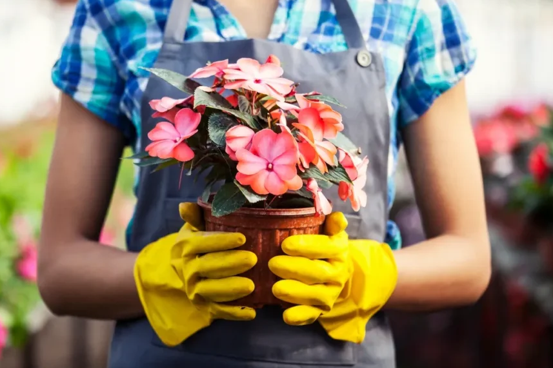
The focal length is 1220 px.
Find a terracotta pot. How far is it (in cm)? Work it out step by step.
Position in the image: (263, 240)
Edge pixels: (246, 305), (272, 209)
Size in the image = sqrt((272 - 246)^2 + (305 - 209)^2) = 99 px
True size: about 10.0 cm
Depth = focal length * true size / size in the image = 1220 * 10.0 / 99 = 123.2 cm
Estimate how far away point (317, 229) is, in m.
1.254
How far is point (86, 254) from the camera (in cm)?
142.3
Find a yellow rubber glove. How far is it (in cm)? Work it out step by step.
Position in the image: (192, 278)
Edge pixels: (157, 334), (224, 232)
Size in the image = sqrt((224 - 157)^2 + (334 - 232)^2) = 122 px
True size: about 12.8 cm
Depth = focal length * true size / size in the image = 1220 * 12.8 / 122 = 128.0 cm
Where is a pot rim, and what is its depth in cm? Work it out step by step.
Position in the image: (266, 211)
Edge pixels: (199, 205), (314, 214)
Size in the image = sqrt((314 - 199)^2 + (214 - 205)^2) = 115 px
True size: about 11.4 cm
Depth = focal length * true size / size in the image = 1220 * 11.4 / 115 = 120.9 cm
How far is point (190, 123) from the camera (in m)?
1.188
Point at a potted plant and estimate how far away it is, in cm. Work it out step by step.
Position in the image: (256, 154)
Edge pixels: (164, 69), (321, 230)
Size in the image = sqrt((321 - 164)^2 + (230 - 69)^2) = 225 px
True size: about 21.9 cm
Depth = focal length * true size / size in the image = 1220 * 21.9 / 225 = 118.7 cm
